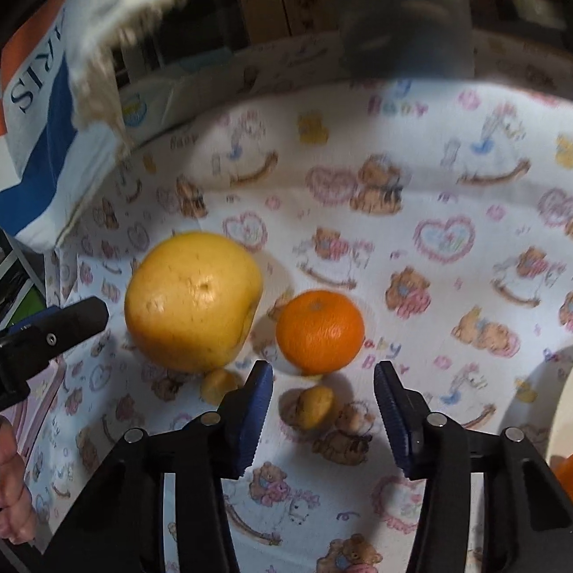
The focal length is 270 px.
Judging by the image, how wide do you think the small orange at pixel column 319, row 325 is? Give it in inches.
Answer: Approx. 1.8 inches.
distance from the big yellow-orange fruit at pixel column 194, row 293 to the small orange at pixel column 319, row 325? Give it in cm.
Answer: Approx. 6.5 centimeters.
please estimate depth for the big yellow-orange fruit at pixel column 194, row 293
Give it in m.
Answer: Approx. 0.122 meters.
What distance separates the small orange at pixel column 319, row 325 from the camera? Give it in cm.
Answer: Approx. 13.8 centimeters.
